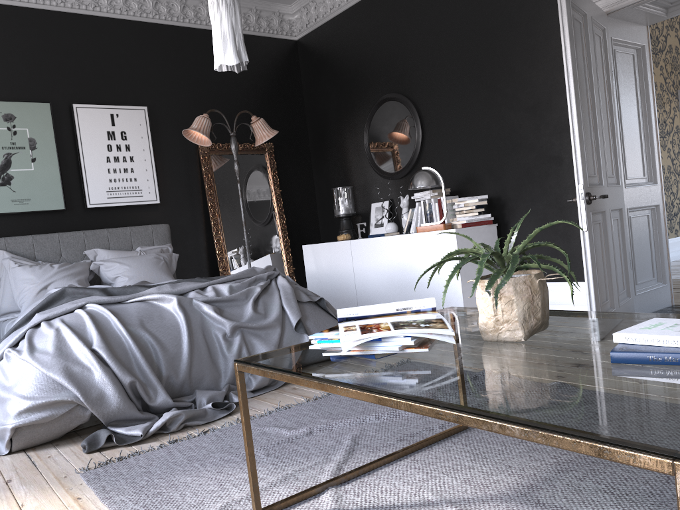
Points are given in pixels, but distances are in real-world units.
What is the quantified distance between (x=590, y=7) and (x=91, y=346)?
3.92 meters

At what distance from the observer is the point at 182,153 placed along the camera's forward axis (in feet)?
21.8

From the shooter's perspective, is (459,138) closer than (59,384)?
No

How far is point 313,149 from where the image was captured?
7654 mm

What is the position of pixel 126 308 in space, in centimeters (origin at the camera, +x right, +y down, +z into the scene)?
(-137, 27, 377)

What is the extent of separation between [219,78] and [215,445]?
5211 mm

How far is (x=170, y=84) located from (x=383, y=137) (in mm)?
2455

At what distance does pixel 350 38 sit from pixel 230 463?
18.1ft

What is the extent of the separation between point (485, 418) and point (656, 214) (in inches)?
177

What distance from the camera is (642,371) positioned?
129 cm

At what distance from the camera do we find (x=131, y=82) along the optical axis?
250 inches

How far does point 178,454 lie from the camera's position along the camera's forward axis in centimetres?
278

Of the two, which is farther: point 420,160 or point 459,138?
point 420,160

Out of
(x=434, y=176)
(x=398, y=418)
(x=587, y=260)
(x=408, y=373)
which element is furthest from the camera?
(x=434, y=176)

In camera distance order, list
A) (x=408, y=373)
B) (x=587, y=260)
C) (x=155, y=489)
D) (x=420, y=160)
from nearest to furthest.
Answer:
(x=408, y=373) → (x=155, y=489) → (x=587, y=260) → (x=420, y=160)

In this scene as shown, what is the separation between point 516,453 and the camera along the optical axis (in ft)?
7.61

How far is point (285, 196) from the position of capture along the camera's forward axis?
7462 mm

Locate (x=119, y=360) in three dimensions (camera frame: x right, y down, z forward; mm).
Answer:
(-1270, 542, 3387)

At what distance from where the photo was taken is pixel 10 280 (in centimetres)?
519

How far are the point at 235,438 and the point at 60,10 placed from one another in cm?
510

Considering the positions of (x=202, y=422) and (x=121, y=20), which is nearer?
(x=202, y=422)

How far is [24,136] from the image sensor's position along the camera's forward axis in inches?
223

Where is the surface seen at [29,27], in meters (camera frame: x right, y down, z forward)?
(-3.04, -2.34, 5.76)
